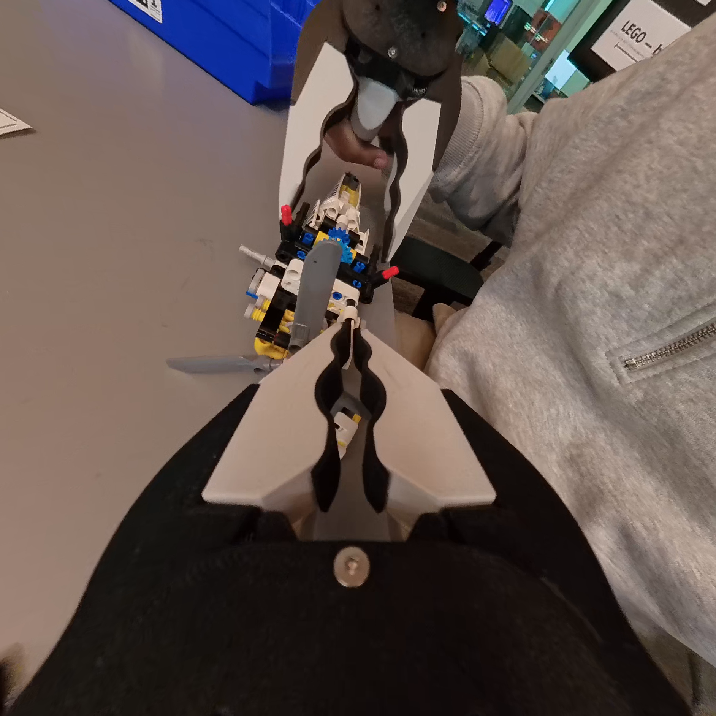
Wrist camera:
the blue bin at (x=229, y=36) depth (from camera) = 310 mm
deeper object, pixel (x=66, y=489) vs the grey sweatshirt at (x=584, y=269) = the grey sweatshirt at (x=584, y=269)
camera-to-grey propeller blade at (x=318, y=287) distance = 124 mm
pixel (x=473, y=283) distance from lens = 499 mm
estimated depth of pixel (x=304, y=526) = 129 mm
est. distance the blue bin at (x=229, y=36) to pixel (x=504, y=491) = 461 mm
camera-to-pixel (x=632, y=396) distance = 192 mm
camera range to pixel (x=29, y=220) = 165 mm
